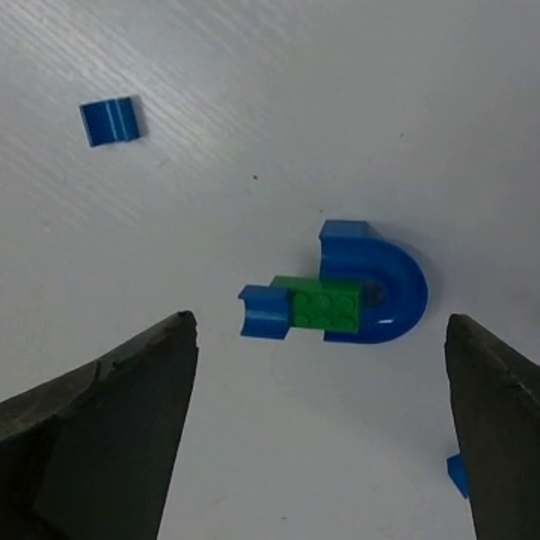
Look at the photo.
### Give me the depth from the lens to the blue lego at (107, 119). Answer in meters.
The camera is 0.216 m from the blue lego at (107, 119).

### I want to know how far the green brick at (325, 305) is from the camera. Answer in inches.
Roughly 8.0 in from the viewpoint.

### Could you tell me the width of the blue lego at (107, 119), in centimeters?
I'd put it at 1.9 cm.

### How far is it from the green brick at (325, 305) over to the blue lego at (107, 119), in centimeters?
They're about 10.5 cm apart.

